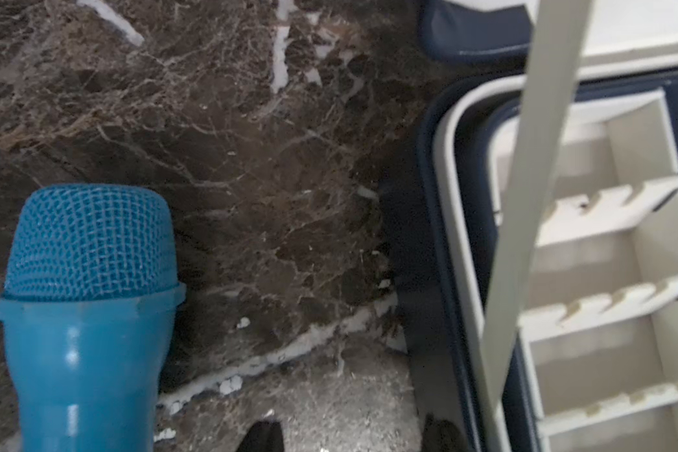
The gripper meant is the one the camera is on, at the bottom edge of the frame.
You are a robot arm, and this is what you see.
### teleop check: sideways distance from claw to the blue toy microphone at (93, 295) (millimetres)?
left by 69 millimetres

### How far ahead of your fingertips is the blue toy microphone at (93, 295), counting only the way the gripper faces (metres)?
0.030 metres

